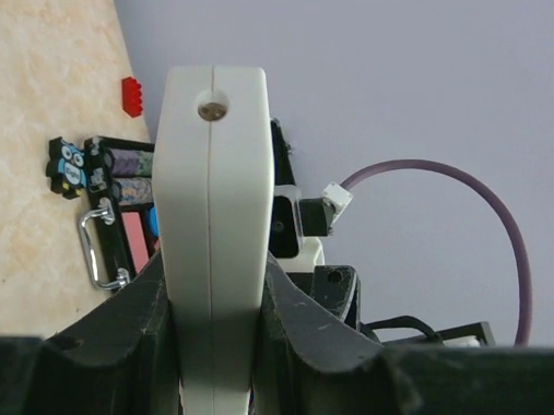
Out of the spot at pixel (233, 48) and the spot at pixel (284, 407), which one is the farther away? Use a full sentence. Between the spot at pixel (233, 48) and the spot at pixel (284, 407), the more distant from the lens is the spot at pixel (233, 48).
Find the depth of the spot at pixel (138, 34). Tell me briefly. The spot at pixel (138, 34) is at a depth of 907mm.
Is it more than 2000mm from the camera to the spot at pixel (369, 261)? Nope.
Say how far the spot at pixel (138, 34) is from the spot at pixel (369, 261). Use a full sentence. Between the spot at pixel (138, 34) and the spot at pixel (369, 261), the distance is 622mm.
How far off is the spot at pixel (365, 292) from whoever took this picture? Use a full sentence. Measured from the camera, the spot at pixel (365, 292) is 862mm away.
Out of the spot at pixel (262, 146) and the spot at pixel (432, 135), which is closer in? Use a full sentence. Comparing the spot at pixel (262, 146) with the spot at pixel (432, 135), the nearer to the camera is the spot at pixel (262, 146).
